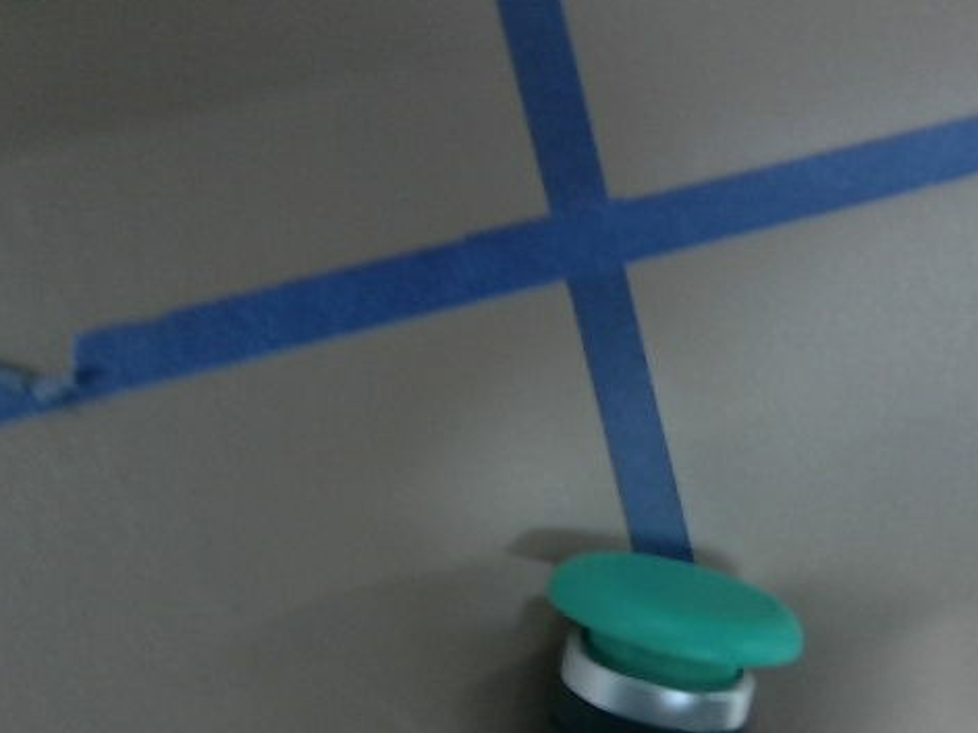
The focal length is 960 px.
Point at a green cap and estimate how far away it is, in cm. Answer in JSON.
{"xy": [675, 623], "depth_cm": 13.8}
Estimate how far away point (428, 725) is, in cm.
16.3
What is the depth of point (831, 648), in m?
0.18
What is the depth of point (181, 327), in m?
0.14
